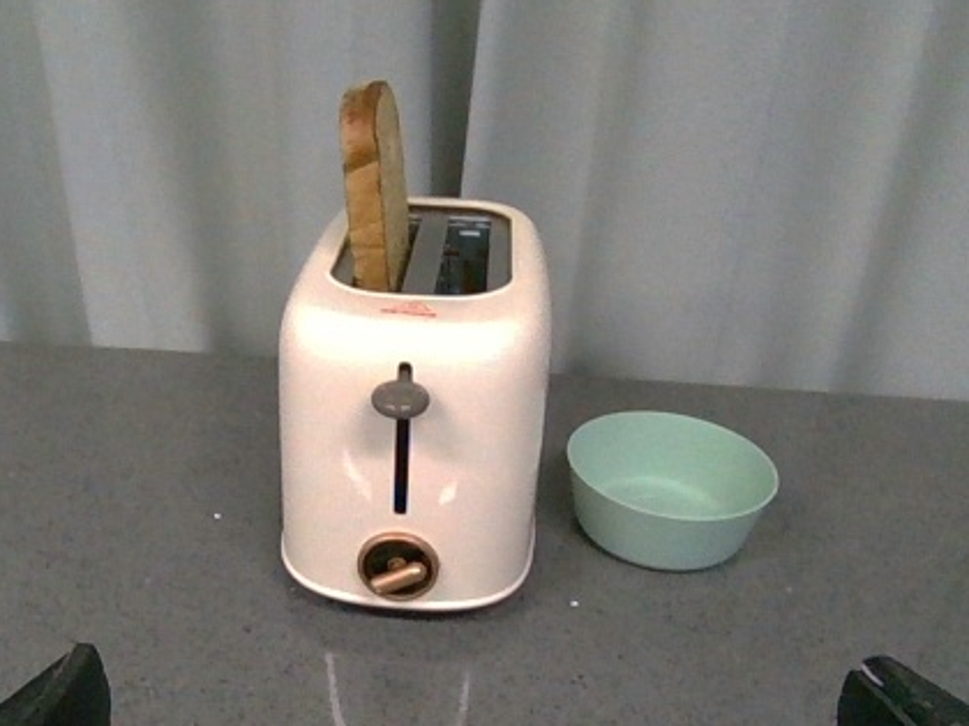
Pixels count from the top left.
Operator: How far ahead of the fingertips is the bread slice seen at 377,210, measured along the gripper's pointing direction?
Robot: about 36.7 centimetres
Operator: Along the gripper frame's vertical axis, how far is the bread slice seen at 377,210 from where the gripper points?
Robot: 3.4 centimetres down
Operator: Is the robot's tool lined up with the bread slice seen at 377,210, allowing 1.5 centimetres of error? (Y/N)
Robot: N
